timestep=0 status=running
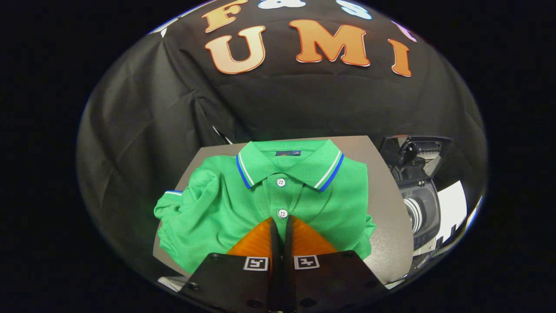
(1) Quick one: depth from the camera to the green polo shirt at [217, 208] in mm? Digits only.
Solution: 167
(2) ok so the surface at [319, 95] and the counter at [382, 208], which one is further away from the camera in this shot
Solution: surface at [319, 95]
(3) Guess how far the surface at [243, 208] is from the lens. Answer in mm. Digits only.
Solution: 166
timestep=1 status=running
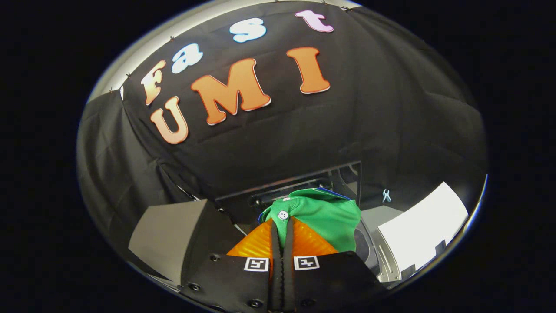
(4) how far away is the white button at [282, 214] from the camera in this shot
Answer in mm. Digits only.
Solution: 138
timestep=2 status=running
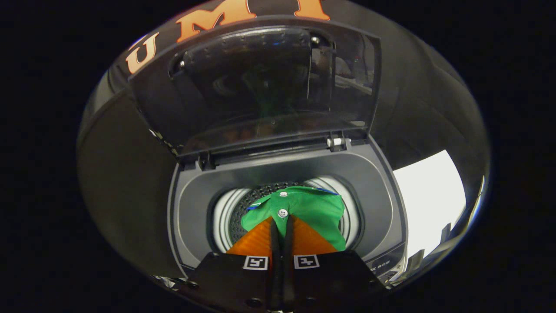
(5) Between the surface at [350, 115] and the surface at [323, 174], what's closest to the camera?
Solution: surface at [350, 115]
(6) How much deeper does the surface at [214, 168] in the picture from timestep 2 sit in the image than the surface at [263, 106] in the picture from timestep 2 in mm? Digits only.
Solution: 35
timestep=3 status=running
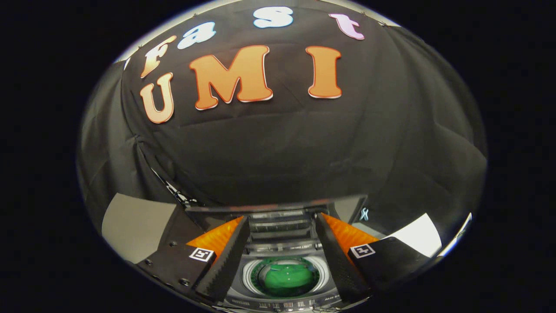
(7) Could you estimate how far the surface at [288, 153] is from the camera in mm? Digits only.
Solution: 715
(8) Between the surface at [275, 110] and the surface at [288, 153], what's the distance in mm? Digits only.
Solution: 256
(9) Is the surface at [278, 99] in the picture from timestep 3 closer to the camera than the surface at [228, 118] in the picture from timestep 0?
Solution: yes
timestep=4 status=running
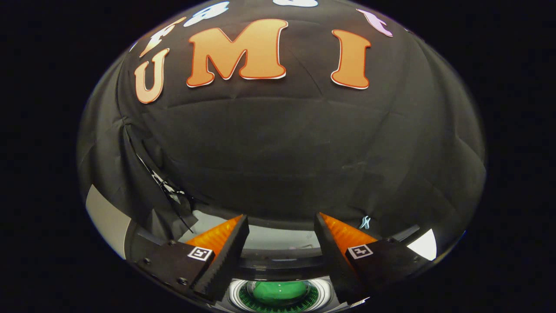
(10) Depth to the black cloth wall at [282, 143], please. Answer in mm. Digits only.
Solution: 561
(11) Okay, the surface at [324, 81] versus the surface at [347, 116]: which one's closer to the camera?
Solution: surface at [324, 81]
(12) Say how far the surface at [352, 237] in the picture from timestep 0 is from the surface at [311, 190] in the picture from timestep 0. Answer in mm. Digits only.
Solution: 87
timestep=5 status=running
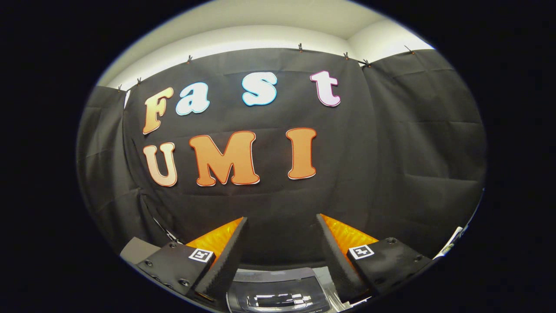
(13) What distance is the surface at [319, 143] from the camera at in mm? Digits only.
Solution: 774
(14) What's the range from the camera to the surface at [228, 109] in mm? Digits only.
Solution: 671
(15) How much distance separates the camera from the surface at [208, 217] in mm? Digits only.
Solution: 722
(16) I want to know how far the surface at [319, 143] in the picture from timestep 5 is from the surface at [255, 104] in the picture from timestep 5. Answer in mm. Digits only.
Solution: 429
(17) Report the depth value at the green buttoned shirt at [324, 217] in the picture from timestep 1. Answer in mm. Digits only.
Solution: 144
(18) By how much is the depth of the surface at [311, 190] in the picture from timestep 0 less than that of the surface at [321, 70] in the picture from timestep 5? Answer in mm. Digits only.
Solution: 556
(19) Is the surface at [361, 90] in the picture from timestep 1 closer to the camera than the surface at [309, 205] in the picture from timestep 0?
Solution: no
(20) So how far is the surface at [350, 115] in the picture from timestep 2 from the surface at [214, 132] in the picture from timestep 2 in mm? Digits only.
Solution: 224
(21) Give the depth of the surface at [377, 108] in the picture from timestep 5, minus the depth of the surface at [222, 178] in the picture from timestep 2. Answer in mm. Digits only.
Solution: 558
